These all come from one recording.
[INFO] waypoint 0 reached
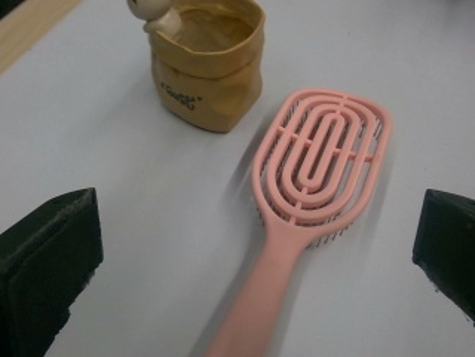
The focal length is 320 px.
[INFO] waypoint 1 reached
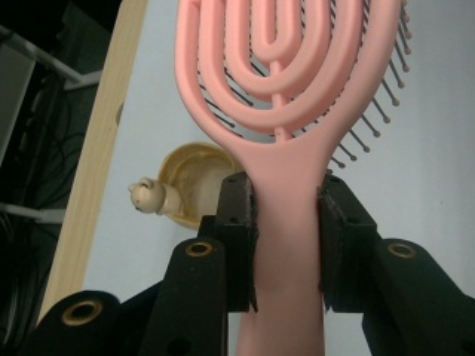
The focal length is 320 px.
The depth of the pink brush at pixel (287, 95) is 0.085 m.
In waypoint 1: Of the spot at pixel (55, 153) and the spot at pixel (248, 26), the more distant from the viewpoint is the spot at pixel (55, 153).
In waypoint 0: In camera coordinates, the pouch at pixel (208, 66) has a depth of 0.196 m.
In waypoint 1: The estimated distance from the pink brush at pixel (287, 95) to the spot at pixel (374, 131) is 0.211 m.
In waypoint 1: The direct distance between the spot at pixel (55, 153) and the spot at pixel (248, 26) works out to 1.896 m.
